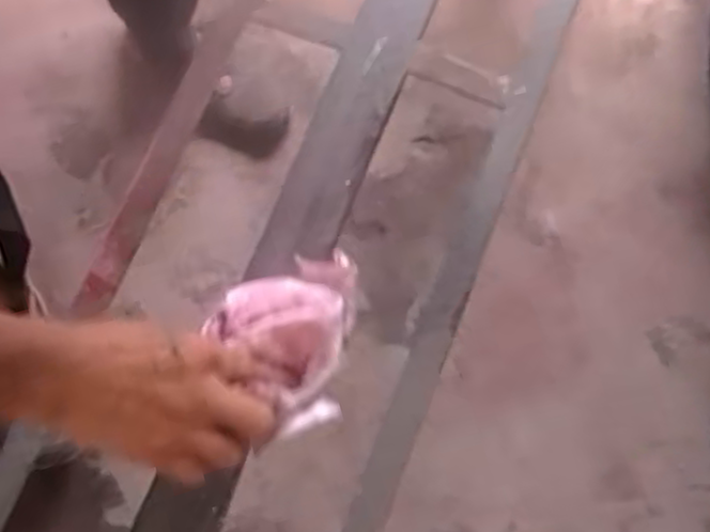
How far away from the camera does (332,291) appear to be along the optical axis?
0.564 metres

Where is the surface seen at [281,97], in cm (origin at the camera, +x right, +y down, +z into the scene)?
(-10.4, -23.8, 114.7)

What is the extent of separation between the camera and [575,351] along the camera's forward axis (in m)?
1.093

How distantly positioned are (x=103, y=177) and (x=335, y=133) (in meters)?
0.600

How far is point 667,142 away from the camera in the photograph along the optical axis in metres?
1.162

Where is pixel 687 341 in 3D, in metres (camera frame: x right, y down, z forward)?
(0.441, 0.100, 1.090)

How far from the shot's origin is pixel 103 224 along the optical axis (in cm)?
110.9

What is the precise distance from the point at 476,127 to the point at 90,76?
0.568 meters

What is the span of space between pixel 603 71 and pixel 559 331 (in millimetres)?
393

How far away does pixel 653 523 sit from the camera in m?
1.027

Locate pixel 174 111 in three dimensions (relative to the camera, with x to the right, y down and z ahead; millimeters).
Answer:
(-141, -121, 631)

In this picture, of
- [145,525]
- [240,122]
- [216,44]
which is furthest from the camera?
[240,122]

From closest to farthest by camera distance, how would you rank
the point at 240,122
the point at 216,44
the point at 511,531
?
the point at 216,44
the point at 511,531
the point at 240,122

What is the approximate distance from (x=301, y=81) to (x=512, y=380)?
19.90 inches

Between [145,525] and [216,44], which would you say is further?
[216,44]

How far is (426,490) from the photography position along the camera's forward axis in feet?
3.436

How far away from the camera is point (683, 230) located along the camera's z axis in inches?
44.56

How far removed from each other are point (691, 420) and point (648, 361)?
3.56 inches

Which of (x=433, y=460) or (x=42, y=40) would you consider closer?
(x=433, y=460)

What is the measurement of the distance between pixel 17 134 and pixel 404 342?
0.613 m

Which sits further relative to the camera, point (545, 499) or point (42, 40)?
point (42, 40)

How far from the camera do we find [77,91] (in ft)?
3.856

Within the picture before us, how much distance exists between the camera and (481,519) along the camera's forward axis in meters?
1.024
